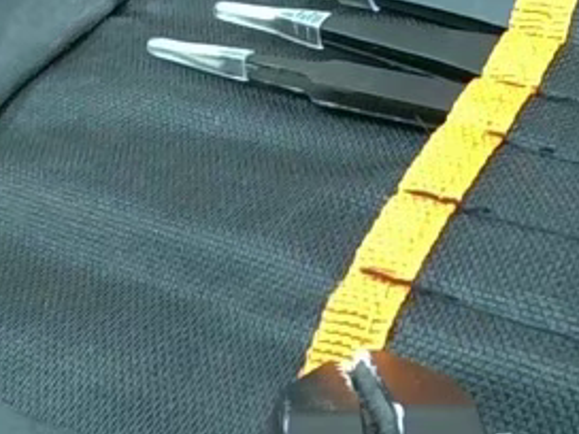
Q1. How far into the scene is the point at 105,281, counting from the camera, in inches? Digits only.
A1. 5.0

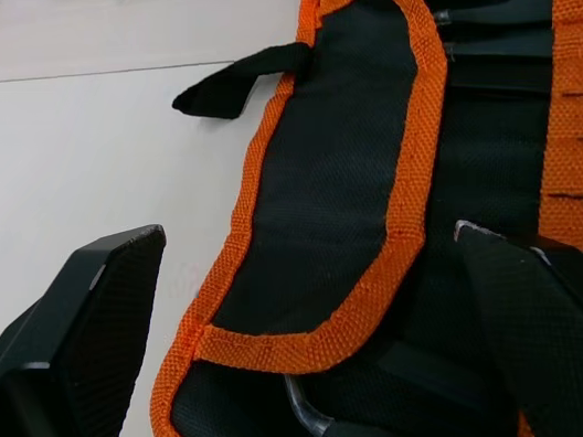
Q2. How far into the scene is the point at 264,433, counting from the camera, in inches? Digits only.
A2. 4.4

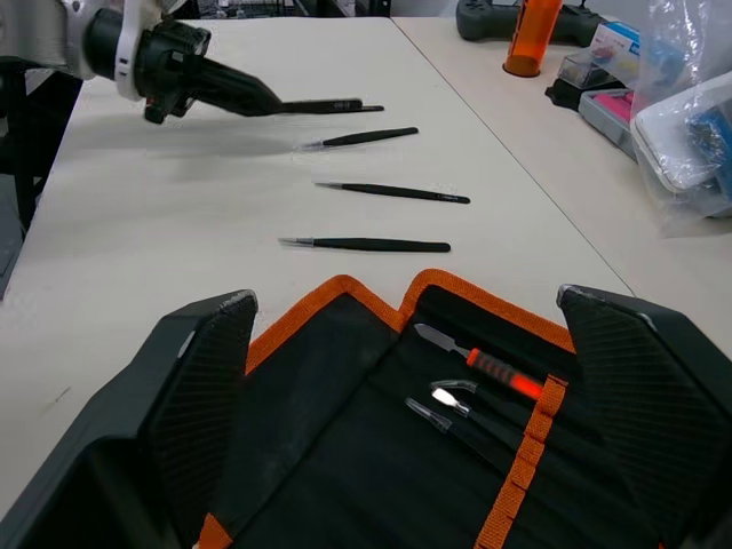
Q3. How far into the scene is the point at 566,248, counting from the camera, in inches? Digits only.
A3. 13.2

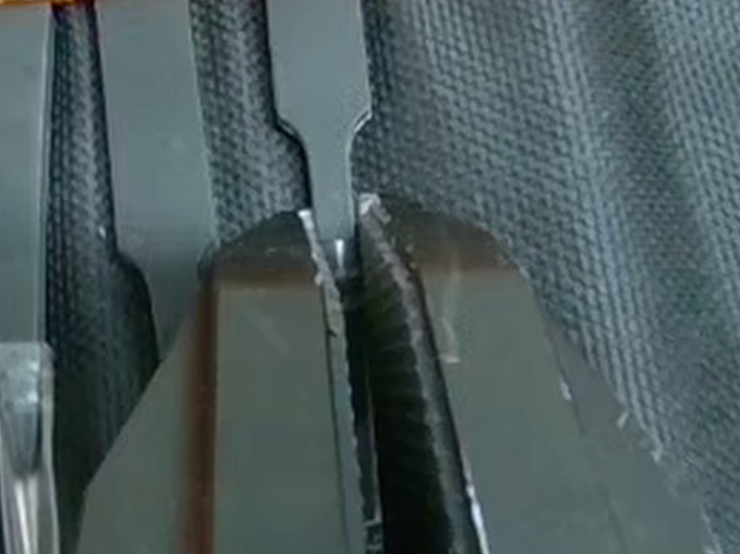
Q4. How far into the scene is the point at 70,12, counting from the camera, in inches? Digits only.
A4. 4.0

